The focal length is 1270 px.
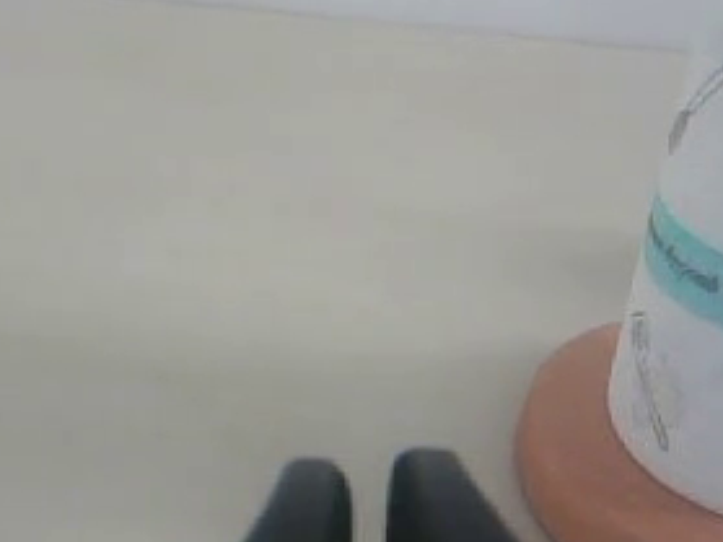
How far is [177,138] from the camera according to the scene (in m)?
0.560

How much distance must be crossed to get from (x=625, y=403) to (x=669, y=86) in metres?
0.333

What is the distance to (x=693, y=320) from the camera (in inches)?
12.93

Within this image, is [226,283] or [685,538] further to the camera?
[226,283]

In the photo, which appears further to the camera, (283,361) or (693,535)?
(283,361)

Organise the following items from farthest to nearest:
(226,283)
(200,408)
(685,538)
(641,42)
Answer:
1. (641,42)
2. (226,283)
3. (200,408)
4. (685,538)

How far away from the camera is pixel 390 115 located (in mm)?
601

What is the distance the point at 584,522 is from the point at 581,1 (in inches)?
15.40

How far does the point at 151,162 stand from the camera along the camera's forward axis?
540mm

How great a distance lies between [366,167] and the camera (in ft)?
1.821

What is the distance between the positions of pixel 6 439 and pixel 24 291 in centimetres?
7.9

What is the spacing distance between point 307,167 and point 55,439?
19.8 cm

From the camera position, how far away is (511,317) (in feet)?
1.540

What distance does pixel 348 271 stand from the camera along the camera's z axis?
485 millimetres

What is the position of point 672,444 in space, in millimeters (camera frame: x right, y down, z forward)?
(86, 48, 354)

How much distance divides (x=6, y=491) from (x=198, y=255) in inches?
5.44

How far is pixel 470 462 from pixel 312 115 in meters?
0.241

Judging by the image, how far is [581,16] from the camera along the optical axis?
2.282ft

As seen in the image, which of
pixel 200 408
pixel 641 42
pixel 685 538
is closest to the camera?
pixel 685 538

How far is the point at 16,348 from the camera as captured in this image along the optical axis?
0.426 meters

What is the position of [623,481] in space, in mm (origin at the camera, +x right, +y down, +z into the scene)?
(76, 61, 369)

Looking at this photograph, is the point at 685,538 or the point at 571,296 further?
the point at 571,296

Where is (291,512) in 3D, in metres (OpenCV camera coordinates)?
(-0.006, 0.020, 0.105)
